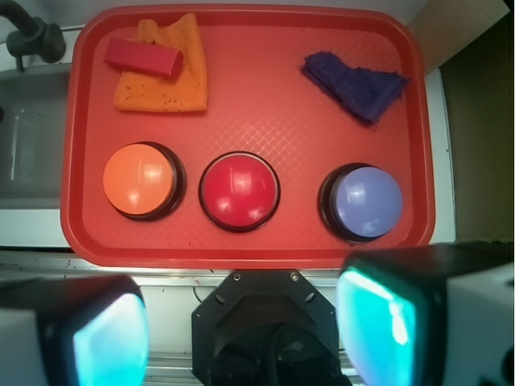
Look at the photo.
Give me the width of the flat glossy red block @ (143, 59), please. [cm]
approx. 3.2 cm
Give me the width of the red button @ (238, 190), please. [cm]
approx. 8.0 cm
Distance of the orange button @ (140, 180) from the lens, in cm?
approx. 25.4 cm
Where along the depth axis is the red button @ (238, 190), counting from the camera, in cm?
approx. 25.5 cm
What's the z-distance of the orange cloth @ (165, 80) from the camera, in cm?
approx. 28.5 cm
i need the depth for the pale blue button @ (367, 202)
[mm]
approx. 254 mm
